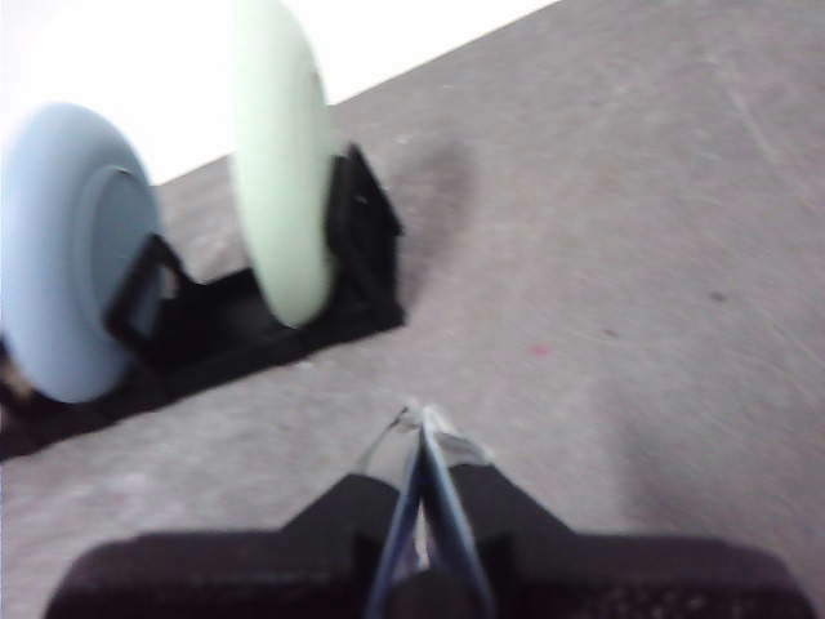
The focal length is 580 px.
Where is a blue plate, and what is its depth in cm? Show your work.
Pixel: (79, 216)
Edges: (79, 107), (79, 401)
Apparent size = 401 - 107 = 294 px
Real size ≈ 18.5 cm
Distance = focal length × real size / apparent size = 580 × 18.5 / 294 = 36.5 cm
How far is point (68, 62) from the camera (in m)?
0.698
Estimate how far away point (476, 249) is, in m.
0.395
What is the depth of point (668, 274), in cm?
30.9
